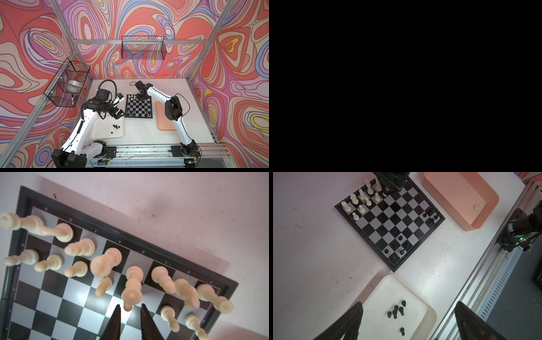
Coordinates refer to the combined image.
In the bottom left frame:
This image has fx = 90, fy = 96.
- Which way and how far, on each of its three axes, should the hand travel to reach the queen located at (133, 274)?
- Looks like 0.005 metres right, 0.030 metres up and 0.015 metres forward.
